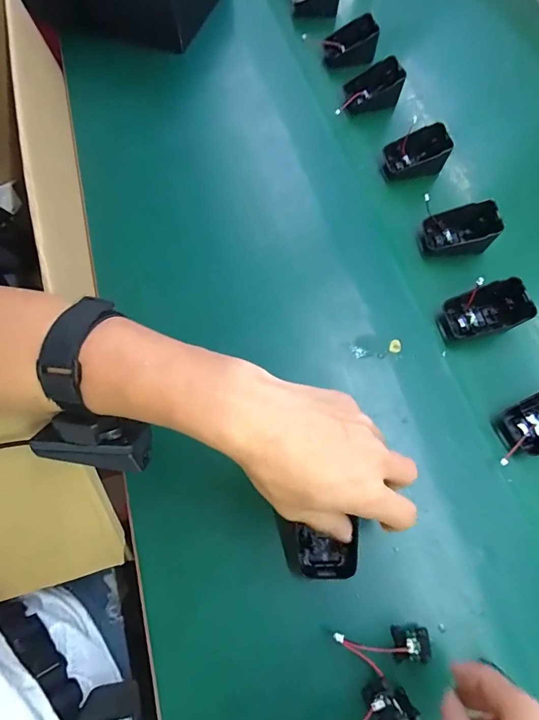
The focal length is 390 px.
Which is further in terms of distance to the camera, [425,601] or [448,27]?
[448,27]

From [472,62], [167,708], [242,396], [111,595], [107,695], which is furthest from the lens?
[472,62]

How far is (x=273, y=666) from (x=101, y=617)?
196 millimetres

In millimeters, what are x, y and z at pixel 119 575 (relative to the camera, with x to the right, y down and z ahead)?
(-155, 222, 407)

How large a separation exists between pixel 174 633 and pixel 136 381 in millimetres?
201

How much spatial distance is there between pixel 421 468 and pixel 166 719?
257mm

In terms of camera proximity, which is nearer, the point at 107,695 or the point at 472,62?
the point at 107,695

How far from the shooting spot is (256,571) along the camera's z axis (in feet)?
1.007

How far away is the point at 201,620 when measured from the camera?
293 mm

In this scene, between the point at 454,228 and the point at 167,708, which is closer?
the point at 167,708

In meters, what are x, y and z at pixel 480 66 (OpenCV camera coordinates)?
(0.560, -0.777, 1.045)

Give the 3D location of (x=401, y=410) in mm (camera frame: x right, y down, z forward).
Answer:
(116, 44, 346)

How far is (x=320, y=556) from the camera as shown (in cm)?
30.0

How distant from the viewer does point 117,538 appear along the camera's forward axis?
339mm

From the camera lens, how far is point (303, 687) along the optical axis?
279 millimetres

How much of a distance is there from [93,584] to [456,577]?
34.5 centimetres

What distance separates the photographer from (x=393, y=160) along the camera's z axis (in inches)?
17.99

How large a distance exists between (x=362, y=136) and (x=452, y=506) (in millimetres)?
431

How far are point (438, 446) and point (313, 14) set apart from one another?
61.7 centimetres

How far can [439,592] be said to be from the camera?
290mm

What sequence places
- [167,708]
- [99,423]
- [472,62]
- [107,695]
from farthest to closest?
[472,62] > [107,695] > [167,708] > [99,423]

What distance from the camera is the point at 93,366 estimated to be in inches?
8.74

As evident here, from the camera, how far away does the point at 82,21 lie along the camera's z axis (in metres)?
0.516
